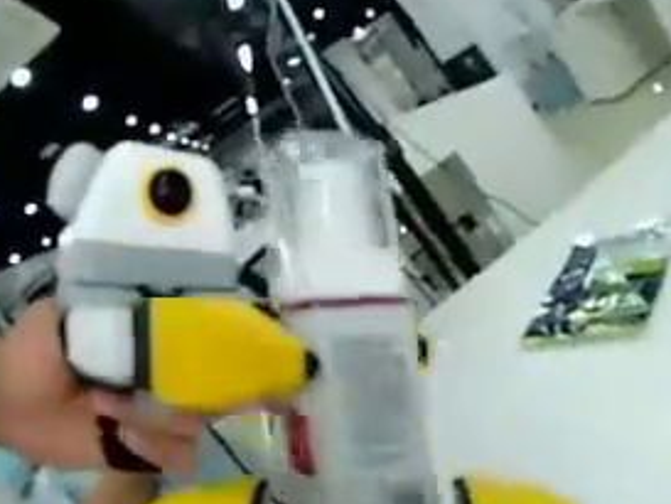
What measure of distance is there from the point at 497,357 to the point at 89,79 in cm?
445.3

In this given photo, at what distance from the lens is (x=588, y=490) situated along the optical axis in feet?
0.770

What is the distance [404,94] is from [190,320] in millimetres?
5275

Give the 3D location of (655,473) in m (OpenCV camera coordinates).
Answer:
(0.164, 0.116, 0.211)

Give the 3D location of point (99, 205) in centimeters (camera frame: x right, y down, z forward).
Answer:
(-9.8, -1.9, 19.7)

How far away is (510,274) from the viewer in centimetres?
52.3

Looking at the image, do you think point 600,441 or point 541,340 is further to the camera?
point 541,340

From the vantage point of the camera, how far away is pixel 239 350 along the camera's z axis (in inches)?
4.21

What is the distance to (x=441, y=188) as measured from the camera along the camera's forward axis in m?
2.040

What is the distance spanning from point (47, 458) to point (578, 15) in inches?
149.63

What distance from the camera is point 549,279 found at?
45.9 centimetres

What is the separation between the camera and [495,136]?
1.962 metres

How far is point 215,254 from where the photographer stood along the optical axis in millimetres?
223

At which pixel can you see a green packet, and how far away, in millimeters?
(605, 286), 381 millimeters

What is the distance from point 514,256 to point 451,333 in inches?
4.92

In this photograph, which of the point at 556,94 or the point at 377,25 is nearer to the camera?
the point at 556,94

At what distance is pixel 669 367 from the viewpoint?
264 mm

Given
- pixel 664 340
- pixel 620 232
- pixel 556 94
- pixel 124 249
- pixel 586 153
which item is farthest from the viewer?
pixel 556 94
